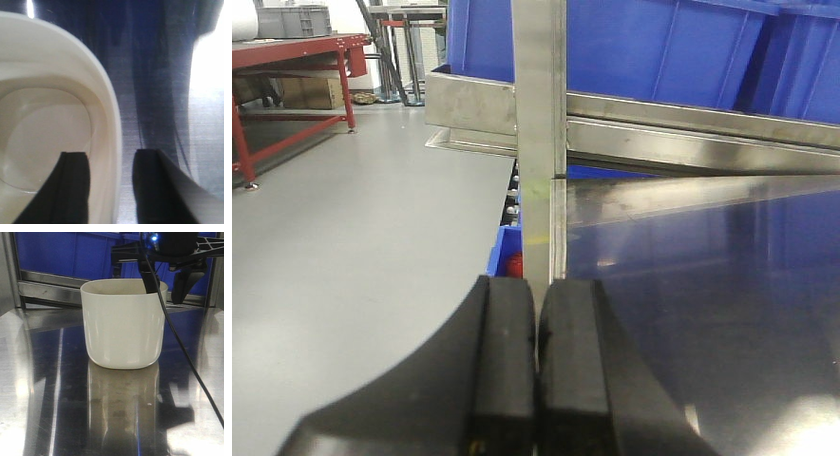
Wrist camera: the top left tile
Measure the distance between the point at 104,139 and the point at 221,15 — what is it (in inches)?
6.66

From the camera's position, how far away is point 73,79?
196mm

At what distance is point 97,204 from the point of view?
185mm

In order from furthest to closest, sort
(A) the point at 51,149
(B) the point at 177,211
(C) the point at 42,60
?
(A) the point at 51,149
(C) the point at 42,60
(B) the point at 177,211

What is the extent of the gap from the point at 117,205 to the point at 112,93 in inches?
3.99

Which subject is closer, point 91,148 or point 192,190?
point 192,190

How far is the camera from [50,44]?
0.143m

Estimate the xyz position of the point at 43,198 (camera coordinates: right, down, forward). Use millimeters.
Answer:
(-23, 29, 78)

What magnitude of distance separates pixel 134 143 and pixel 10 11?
7.01 inches

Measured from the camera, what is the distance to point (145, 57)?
0.227 m

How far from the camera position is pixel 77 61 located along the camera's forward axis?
0.175 metres

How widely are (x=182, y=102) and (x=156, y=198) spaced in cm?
15.7

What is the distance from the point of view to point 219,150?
223mm

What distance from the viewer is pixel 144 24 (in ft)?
0.747

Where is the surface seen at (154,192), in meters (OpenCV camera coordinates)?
(0.015, 0.029, 0.084)

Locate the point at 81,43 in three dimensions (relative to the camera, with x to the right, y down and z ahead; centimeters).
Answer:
(-2.9, -6.5, 21.7)

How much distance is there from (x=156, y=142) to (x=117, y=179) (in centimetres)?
5.1

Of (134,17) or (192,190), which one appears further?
(134,17)

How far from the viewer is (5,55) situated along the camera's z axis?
0.483ft

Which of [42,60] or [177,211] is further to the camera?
[42,60]

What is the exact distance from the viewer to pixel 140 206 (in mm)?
79

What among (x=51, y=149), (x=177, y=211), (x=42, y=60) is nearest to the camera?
(x=177, y=211)

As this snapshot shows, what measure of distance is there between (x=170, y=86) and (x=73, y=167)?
6.22 inches
